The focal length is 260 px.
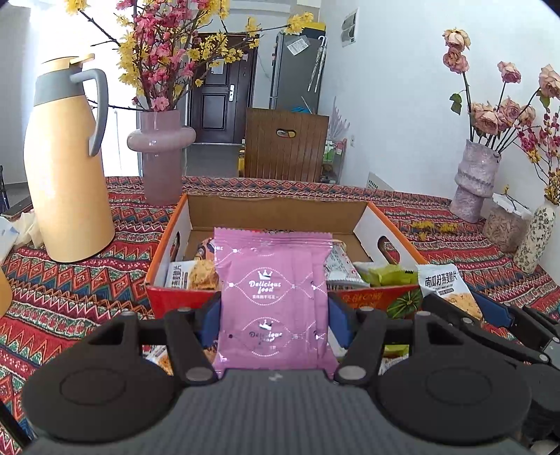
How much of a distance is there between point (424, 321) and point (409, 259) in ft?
0.89

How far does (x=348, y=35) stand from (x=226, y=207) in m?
2.25

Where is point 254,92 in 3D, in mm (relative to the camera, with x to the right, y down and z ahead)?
(-396, -2511, 4166)

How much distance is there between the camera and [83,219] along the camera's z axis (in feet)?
1.02

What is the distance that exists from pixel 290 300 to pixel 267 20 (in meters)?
4.76

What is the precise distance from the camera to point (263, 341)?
0.398 feet

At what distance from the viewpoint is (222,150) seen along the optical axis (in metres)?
4.14

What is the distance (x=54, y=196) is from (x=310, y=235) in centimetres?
35.3

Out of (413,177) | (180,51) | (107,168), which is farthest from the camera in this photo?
(107,168)

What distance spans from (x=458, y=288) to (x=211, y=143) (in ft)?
15.88

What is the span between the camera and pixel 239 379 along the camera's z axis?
0.06 metres

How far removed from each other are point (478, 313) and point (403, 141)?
1.30m

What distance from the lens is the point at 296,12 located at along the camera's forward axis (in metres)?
2.76

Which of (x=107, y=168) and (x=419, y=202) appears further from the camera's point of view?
(x=107, y=168)

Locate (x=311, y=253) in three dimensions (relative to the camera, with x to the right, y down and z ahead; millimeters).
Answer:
(21, 12, 155)

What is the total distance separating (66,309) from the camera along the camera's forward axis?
0.792 feet

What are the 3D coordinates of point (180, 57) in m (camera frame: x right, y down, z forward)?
(-0.156, -0.285, 0.332)

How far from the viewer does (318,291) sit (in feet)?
0.46

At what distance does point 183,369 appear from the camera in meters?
0.06

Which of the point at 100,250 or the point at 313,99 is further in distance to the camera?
the point at 313,99

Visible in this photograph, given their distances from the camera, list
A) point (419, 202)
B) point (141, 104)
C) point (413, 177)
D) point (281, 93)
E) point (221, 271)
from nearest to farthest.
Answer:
point (221, 271) → point (141, 104) → point (419, 202) → point (413, 177) → point (281, 93)

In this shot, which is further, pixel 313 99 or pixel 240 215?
pixel 313 99

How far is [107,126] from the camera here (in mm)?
2189
